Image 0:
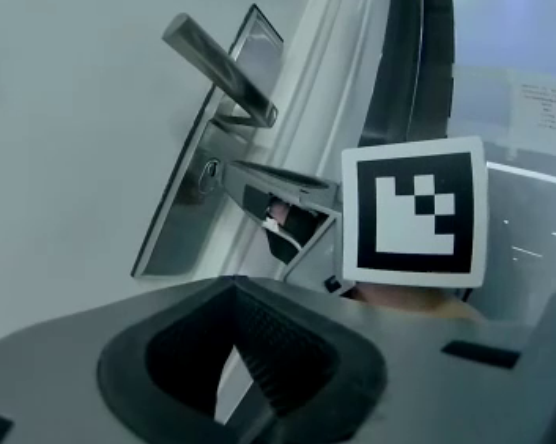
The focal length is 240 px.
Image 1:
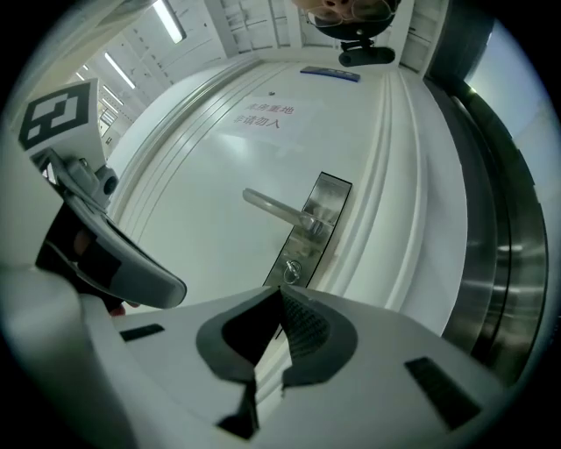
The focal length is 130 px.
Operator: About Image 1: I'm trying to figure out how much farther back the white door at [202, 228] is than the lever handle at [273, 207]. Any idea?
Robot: 0.08m more distance.
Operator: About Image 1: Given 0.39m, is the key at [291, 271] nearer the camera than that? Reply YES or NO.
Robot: YES
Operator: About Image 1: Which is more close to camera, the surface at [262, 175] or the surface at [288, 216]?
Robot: The surface at [288, 216] is nearer the lens.
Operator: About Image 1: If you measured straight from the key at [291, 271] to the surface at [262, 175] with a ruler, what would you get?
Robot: They're about 0.21m apart.
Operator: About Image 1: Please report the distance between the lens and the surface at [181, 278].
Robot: 0.25m or so.
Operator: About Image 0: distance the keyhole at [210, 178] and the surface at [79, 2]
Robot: Best guess: 0.20m.
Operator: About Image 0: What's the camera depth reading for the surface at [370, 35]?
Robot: It's roughly 0.43m from the lens.
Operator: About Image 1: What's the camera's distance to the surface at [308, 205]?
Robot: I'd estimate 0.25m.
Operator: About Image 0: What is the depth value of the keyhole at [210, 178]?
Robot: I'd say 0.24m.
